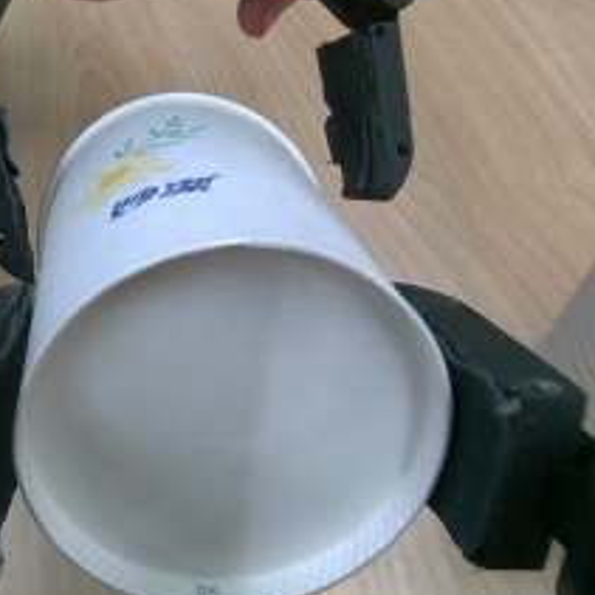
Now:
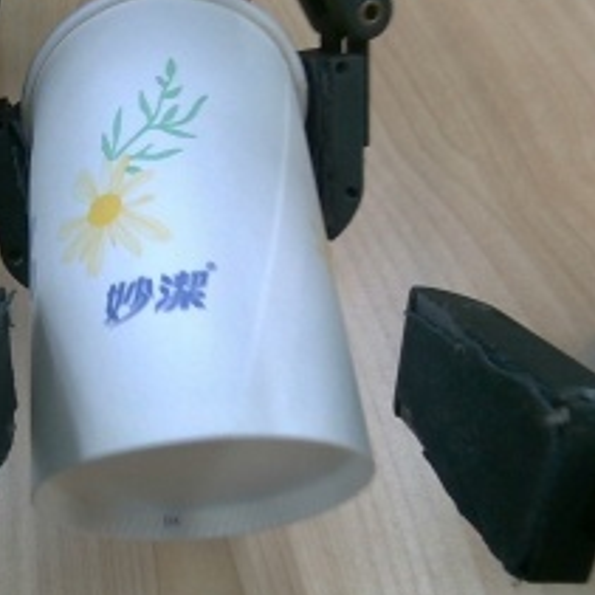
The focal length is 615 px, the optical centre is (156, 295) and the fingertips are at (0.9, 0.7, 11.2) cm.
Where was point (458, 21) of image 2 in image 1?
[422, 62]
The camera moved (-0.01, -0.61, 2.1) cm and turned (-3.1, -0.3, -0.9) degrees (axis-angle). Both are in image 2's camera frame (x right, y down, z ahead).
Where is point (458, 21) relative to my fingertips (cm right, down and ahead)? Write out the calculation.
Match in image 1: (422, 62)
Lens distortion: small
With the camera's turn undone = (422, 62) rotated by (3.1, 0.3, 0.9) degrees = (436, 27)
Disparity in x = 436 − 458 = -22 px
Pixels from centre = 436 − 156 = 280 px
Depth = (focal length × move right − pixels from centre × move ahead) ÷ disparity = (615 × (-0.01) − 280 × 2.1) ÷ (-22) = (-6.15 − 588) ÷ (-22) = -594.15 ÷ (-22) = 27.0 cm
Right of the camera ≈ 13.4 cm
Down from the camera ≈ -12.2 cm
From the fingertips = (right, down, depth) − fingertips = (13.4, -12.2, 27.0) − (0.9, 0.7, 11.2) = (12.5, -12.9, 15.8) cm
Between the fingers? no
